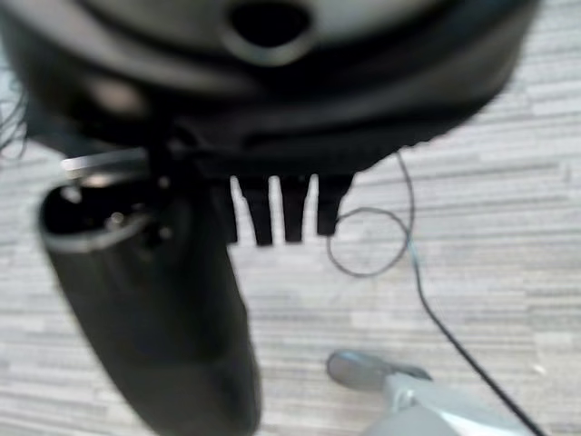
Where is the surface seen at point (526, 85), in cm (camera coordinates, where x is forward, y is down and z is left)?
(62.2, -32.5, -54.2)

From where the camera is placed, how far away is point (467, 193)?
1.980ft

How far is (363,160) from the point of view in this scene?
0.071 m

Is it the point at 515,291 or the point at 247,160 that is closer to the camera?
the point at 247,160

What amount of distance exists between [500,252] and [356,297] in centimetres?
30.7

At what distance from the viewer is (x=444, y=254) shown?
1.913 ft

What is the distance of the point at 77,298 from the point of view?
0.198ft

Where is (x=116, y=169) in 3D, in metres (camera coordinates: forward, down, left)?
(0.061, -0.013, 0.039)

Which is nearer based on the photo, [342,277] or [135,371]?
[135,371]

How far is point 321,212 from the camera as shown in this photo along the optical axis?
14.3cm

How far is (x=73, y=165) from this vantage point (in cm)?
6.2

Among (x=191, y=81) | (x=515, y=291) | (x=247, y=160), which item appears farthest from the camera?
(x=515, y=291)

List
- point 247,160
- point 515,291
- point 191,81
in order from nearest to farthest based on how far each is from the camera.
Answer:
point 191,81
point 247,160
point 515,291

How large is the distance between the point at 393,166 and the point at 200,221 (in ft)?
2.190

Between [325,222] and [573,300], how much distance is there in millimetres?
643

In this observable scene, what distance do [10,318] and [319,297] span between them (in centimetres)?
101.9

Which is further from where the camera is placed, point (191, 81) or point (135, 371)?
point (135, 371)

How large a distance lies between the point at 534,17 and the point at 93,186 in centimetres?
9.4

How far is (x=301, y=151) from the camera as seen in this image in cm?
6.3

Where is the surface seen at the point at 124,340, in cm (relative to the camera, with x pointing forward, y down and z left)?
(6.6, 2.8, 4.0)

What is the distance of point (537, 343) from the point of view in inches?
19.99

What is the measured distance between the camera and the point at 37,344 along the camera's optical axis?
0.800 metres

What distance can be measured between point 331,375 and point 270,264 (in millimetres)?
274
